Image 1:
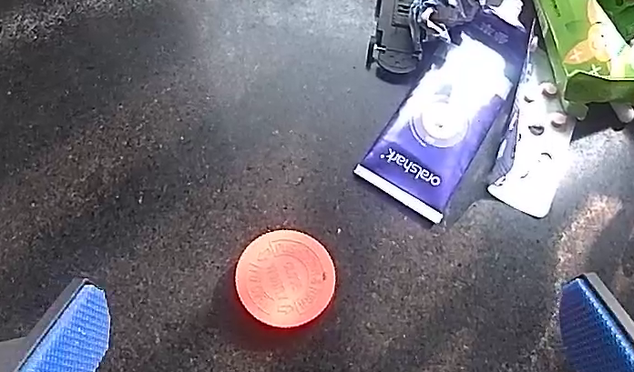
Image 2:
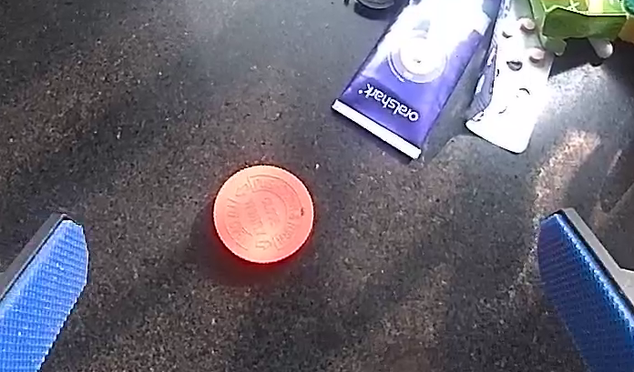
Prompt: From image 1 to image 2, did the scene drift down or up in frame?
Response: Up

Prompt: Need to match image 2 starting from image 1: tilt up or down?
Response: Down

